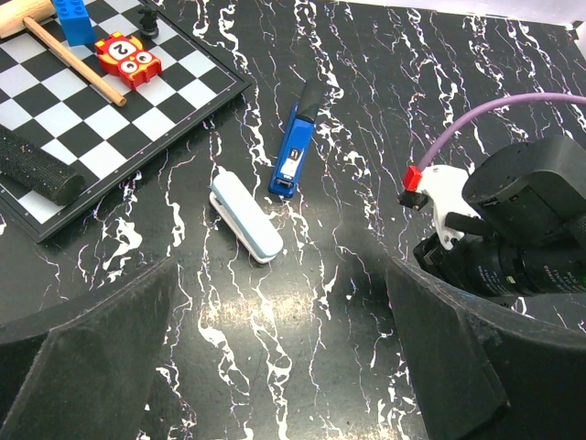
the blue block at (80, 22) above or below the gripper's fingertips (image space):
above
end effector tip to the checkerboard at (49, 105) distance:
39.7 centimeters
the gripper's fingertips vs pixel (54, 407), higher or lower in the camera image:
higher
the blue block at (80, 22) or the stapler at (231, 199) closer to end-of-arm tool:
the stapler
